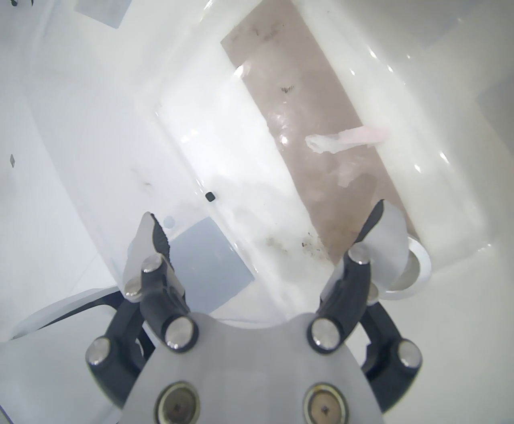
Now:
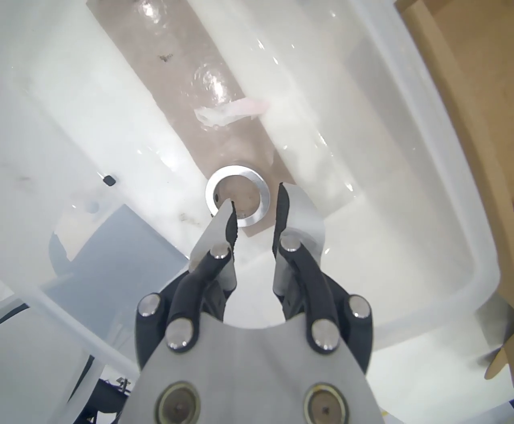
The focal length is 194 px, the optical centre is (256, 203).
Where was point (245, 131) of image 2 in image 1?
[357, 159]
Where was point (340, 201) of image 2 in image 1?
[465, 249]
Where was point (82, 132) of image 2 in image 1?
[195, 151]
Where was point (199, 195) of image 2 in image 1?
[293, 221]
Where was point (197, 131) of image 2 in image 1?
[304, 157]
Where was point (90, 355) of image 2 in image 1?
hidden
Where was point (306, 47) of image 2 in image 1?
[437, 79]
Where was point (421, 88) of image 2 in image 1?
out of view
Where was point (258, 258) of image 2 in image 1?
hidden
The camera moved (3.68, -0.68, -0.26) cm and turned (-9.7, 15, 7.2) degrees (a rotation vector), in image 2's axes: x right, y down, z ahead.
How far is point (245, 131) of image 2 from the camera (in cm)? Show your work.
Same point in image 1: (357, 159)
Lens distortion: small
With the camera's turn undone = (357, 159) rotated by (9.7, -15, -7.2) degrees = (295, 119)
Parallax in x = 295 - 245 = 50 px
Pixels from centre = 295 - 256 = 39 px
Depth = (focal length * move right - pixels from centre * move ahead) / parallax = (194 * 3.68 - 39 * (-0.26)) / 50 = (713.92 - (-10.14)) / 50 = 724.06 / 50 = 14.5 cm
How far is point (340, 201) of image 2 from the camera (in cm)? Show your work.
Same point in image 1: (465, 249)
Lens distortion: too large to triangulate
Estimated depth ≈ 15.5 cm
